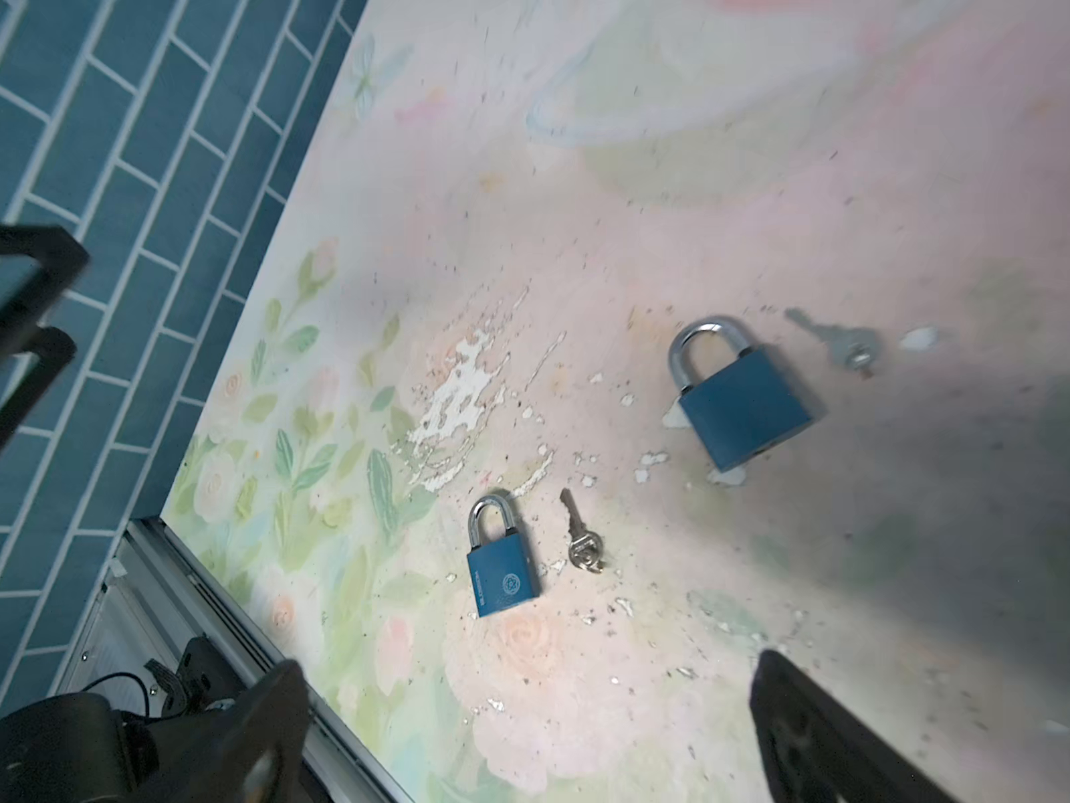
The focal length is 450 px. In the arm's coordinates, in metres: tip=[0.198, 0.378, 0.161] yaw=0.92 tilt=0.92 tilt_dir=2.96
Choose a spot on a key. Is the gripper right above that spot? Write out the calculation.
Key: pixel (584, 542)
Where the gripper would land: (677, 623)
Error right in the image ≈ -0.045 m
Error up in the image ≈ 0.037 m
Image right, in the arm's axes = (cos(yaw), sin(yaw)) = (cos(0.92), sin(0.92)) = (0.606, 0.796)
Image up, in the arm's axes = (-sin(yaw), cos(yaw)) = (-0.796, 0.606)
Move = error right × image right + error up × image up = -0.045 × (0.606, 0.796) + 0.037 × (-0.796, 0.606) = (-0.057, -0.013) m
New position = tip + move = (0.198, 0.378) + (-0.057, -0.013) = (0.141, 0.365) m
Distance to move = √((-0.057)² + (-0.013)²) = 0.058 m
Lined up (within 0.02 m)? 0.058 ≥ 0.02, so no
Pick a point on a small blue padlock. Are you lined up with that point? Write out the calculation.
Small blue padlock: pixel (745, 411)
Where the gripper would land: (677, 623)
Error right in the image ≈ 0.044 m
Error up in the image ≈ 0.088 m
Image right, in the arm's axes = (cos(yaw), sin(yaw)) = (cos(0.92), sin(0.92)) = (0.606, 0.796)
Image up, in the arm's axes = (-sin(yaw), cos(yaw)) = (-0.796, 0.606)
Move = error right × image right + error up × image up = 0.044 × (0.606, 0.796) + 0.088 × (-0.796, 0.606) = (-0.043, 0.088) m
New position = tip + move = (0.198, 0.378) + (-0.043, 0.088) = (0.155, 0.466) m
Distance to move = √((-0.043)² + 0.088²) = 0.098 m
Lined up (within 0.02 m)? 0.098 ≥ 0.02, so no
